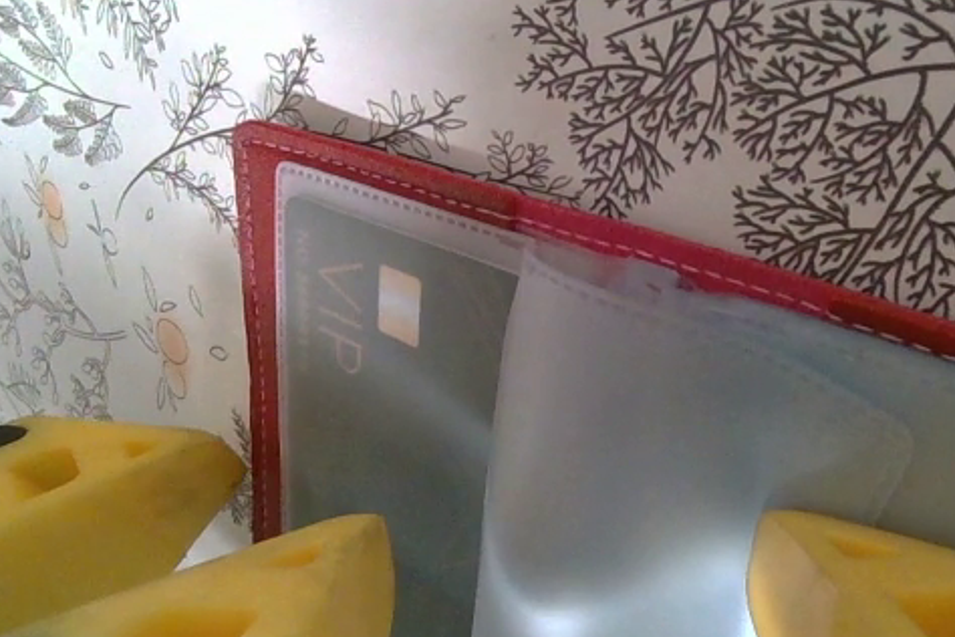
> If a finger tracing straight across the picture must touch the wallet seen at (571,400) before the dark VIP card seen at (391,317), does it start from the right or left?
right
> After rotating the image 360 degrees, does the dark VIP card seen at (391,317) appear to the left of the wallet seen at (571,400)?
yes
